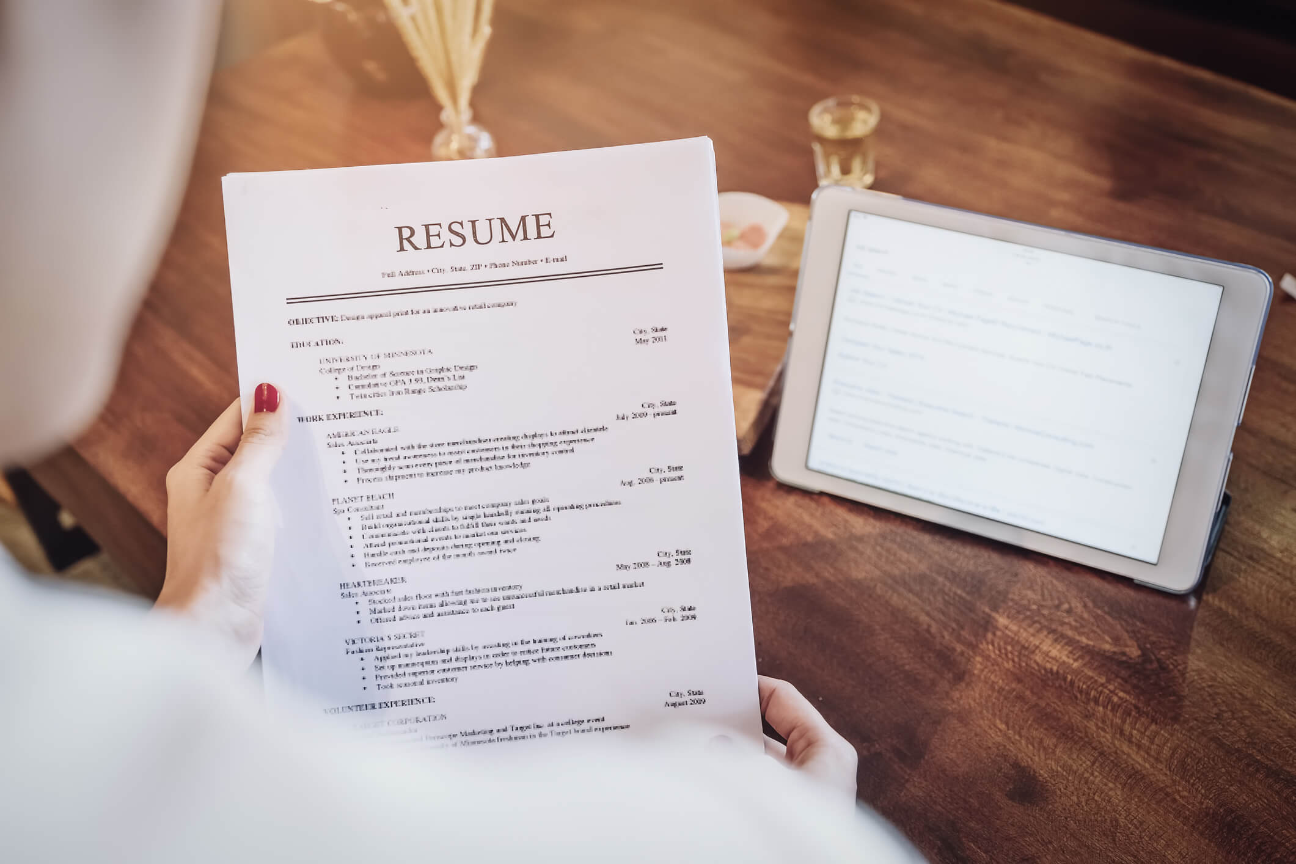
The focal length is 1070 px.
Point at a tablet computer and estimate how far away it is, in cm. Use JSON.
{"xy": [1020, 381], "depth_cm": 51.0}
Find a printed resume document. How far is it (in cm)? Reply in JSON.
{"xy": [499, 445], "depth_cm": 46.0}
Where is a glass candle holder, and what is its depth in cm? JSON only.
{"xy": [845, 140], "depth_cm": 69.6}
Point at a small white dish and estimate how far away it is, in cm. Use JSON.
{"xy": [745, 217], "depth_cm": 67.7}
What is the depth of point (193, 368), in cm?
63.1
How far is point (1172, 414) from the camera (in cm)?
49.3
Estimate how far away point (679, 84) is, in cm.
80.8
